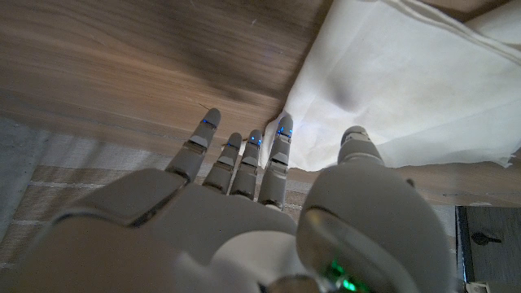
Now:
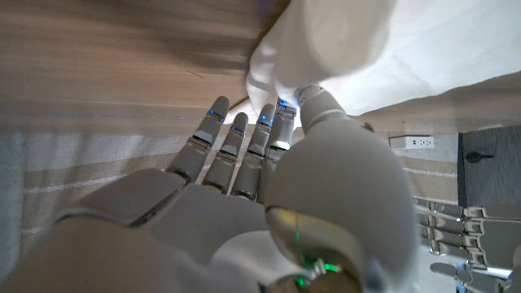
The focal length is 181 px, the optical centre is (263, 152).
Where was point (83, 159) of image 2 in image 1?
[92, 163]
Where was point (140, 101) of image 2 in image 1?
[155, 119]
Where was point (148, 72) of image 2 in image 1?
[165, 98]
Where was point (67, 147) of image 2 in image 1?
[82, 150]
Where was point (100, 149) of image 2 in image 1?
[110, 157]
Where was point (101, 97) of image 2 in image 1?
[125, 111]
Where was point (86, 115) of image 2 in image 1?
[108, 124]
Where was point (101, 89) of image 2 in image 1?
[127, 105]
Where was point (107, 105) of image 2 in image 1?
[128, 118]
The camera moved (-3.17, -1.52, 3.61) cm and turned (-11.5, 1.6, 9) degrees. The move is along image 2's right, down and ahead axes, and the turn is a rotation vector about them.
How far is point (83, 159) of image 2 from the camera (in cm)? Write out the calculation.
Match in image 1: (92, 163)
Lens distortion: small
With the camera's turn undone = (92, 163) rotated by (11.5, -1.6, -9) degrees = (85, 154)
Parallax in y = 154 − 159 = -5 px, too small to triangulate
Depth ≈ 58.2 cm
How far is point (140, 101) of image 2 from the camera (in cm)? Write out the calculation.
Match in image 1: (155, 119)
Lens distortion: small
With the camera's turn undone = (155, 119) rotated by (11.5, -1.6, -9) degrees = (135, 98)
Parallax in x = 135 − 140 = -5 px, too small to triangulate
Depth ≈ 26.6 cm
